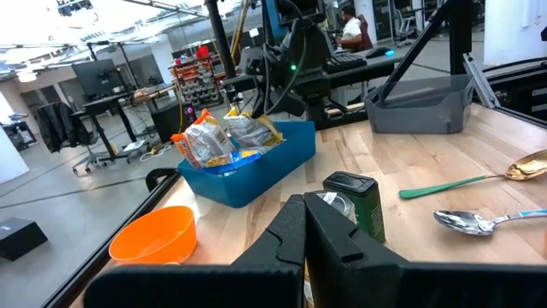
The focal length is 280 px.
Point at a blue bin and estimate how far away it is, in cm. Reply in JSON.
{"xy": [234, 189], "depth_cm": 46.6}
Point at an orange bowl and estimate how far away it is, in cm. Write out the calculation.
Position in the image: (169, 227)
Edge pixels: (117, 235), (196, 235)
Apparent span = 196 − 117 = 79 px
Physical span ≈ 11.8 cm
Distance = focal length × physical span / apparent span = 280 × 11.8 / 79 = 41.8 cm
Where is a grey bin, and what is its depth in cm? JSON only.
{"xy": [411, 109], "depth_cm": 54.7}
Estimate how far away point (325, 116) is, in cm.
74.5
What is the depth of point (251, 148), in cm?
57.7
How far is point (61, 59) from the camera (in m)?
4.538
